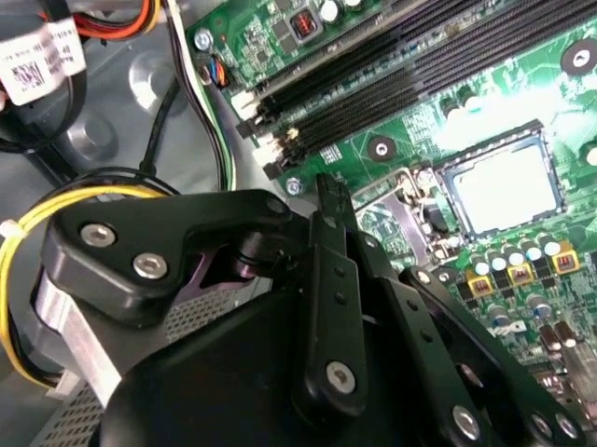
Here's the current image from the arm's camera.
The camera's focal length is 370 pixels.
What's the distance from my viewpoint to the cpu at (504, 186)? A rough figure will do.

The depth is 151 mm.

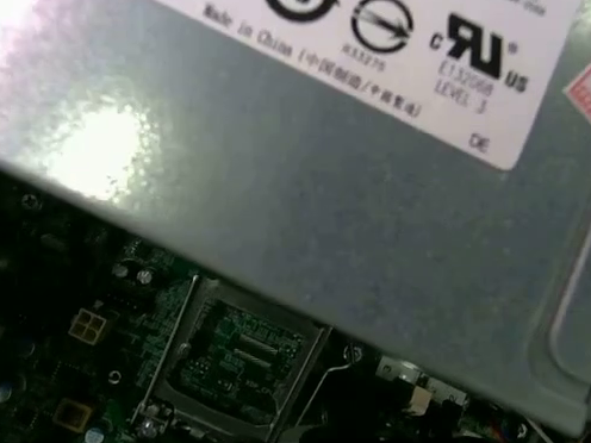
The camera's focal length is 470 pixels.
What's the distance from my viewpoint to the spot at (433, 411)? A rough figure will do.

The depth is 174 mm.

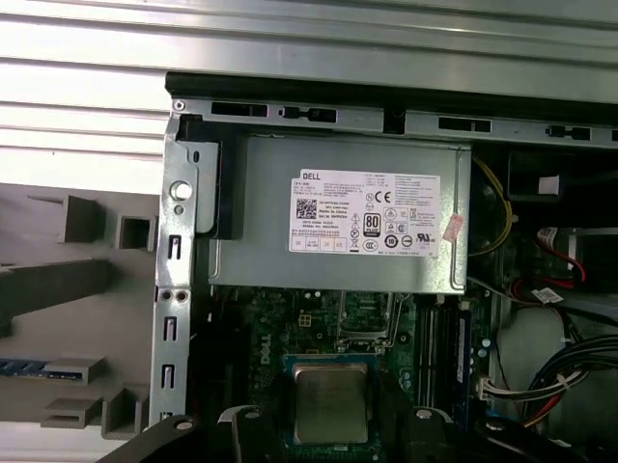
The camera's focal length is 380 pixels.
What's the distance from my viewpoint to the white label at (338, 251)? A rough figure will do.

The depth is 196 mm.

